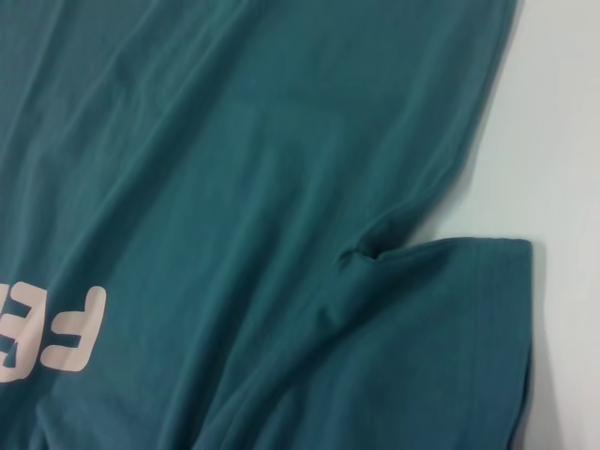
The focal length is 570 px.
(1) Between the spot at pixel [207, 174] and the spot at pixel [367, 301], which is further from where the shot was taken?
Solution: the spot at pixel [207, 174]
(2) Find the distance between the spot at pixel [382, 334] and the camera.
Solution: 23 cm
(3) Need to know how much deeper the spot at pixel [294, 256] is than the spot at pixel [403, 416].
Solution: 4 cm
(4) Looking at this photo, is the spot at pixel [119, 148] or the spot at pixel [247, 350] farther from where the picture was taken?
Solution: the spot at pixel [119, 148]
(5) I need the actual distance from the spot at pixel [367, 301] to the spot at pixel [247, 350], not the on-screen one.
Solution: 6 cm
